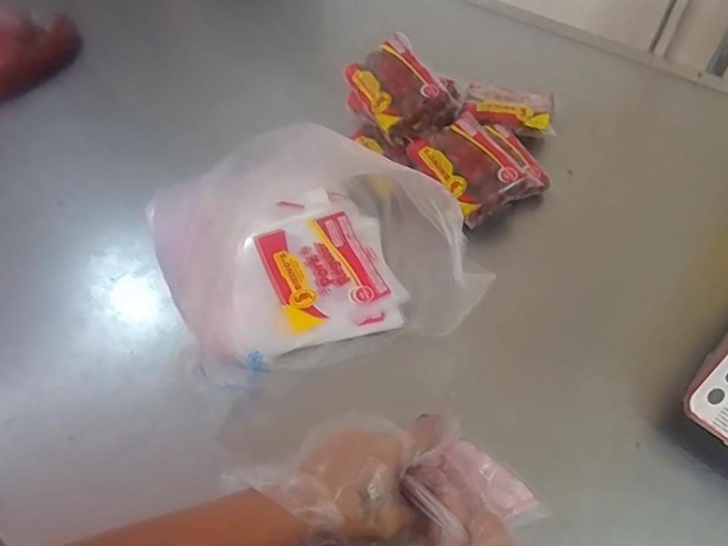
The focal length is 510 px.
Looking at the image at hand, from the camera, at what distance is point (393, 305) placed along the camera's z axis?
22.39 inches

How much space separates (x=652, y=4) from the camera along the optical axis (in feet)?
6.256

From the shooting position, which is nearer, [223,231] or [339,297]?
[223,231]

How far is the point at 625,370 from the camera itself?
0.537 m

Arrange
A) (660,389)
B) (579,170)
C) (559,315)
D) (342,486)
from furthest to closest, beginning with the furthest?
(579,170)
(559,315)
(660,389)
(342,486)

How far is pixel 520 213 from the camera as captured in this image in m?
0.699

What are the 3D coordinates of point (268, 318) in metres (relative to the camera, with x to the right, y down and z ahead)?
(-0.104, 0.051, 0.556)

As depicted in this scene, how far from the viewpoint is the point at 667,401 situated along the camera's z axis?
0.501 m

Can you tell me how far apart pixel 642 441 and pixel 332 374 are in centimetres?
31.2

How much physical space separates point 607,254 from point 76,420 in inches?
25.21

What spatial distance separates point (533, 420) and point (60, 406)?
48.1 cm

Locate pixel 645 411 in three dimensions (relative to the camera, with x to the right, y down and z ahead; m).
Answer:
(0.285, 0.142, 0.501)

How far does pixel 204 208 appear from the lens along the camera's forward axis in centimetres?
53.3

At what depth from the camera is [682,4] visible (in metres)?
1.803

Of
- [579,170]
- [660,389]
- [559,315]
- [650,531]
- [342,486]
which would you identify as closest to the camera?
[342,486]

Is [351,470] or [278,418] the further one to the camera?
[278,418]

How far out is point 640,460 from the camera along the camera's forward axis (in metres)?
0.467

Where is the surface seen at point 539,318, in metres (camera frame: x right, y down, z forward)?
(0.208, 0.055, 0.594)

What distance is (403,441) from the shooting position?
1.330ft

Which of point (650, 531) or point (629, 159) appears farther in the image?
point (629, 159)

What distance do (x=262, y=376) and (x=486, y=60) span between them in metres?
1.044

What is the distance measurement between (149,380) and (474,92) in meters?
0.614

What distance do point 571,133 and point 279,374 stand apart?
1.935 ft
